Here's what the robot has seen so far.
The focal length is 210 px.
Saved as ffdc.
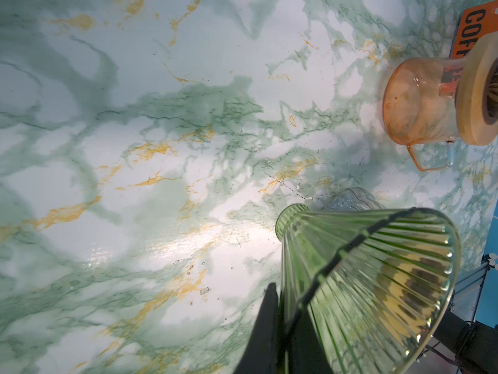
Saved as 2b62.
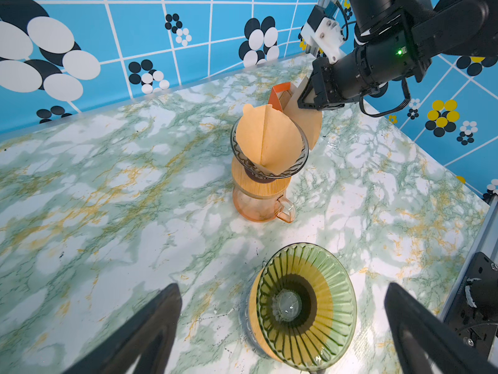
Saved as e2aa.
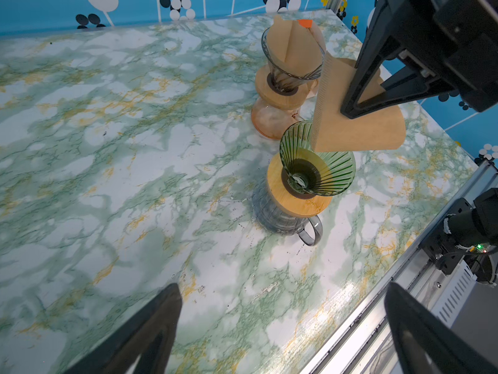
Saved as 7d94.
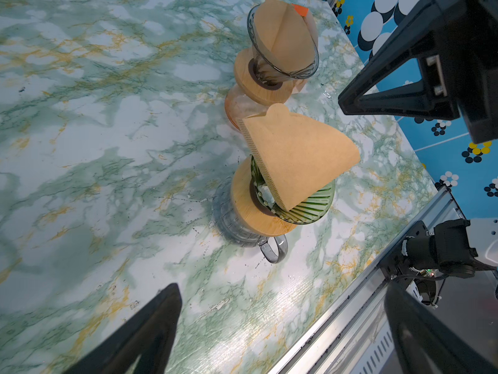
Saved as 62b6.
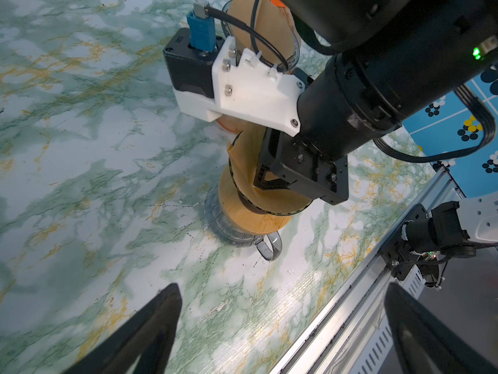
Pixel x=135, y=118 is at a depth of 35.7 centimeters.
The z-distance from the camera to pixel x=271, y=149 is 15.7 centimeters.
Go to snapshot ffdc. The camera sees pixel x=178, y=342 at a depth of 22.8 centimeters.
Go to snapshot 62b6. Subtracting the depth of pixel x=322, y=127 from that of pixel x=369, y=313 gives 22.4 centimeters.
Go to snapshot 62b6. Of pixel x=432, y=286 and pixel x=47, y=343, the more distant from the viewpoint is pixel x=432, y=286.
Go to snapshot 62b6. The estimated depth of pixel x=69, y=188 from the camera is 30.7 centimeters.
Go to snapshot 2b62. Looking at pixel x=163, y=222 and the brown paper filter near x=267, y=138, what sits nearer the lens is the brown paper filter near x=267, y=138.
